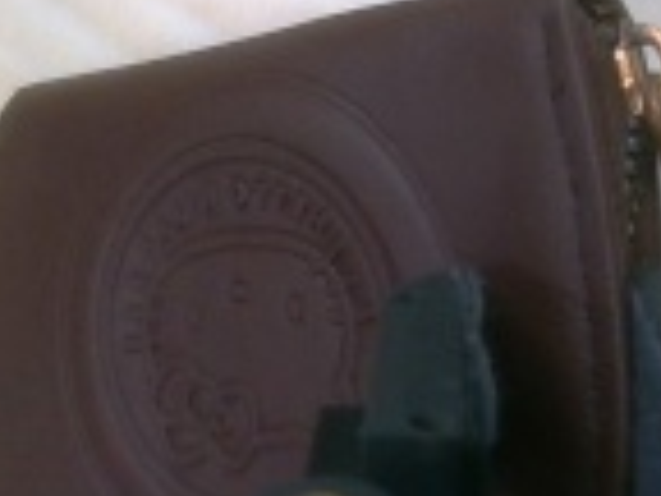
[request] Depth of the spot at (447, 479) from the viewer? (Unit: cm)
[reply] 7.3 cm
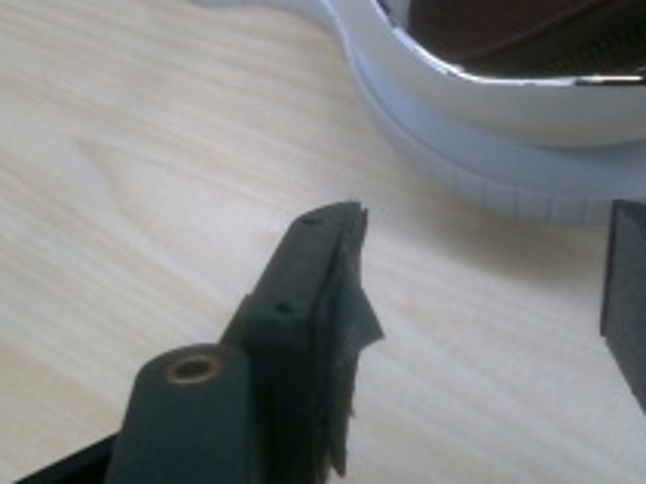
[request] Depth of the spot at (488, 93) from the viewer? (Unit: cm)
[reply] 14.2 cm
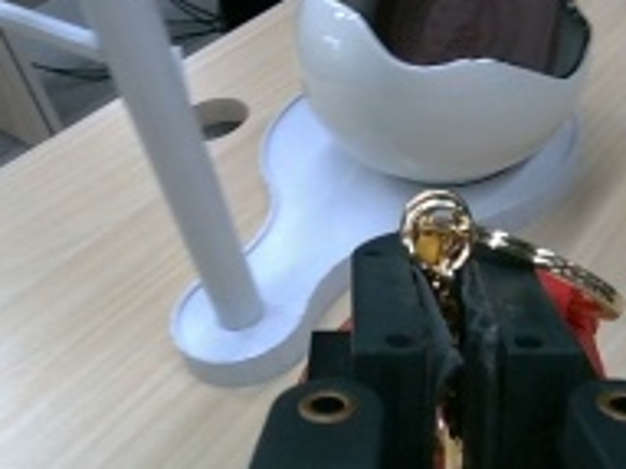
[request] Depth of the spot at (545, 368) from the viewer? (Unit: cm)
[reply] 7.6 cm
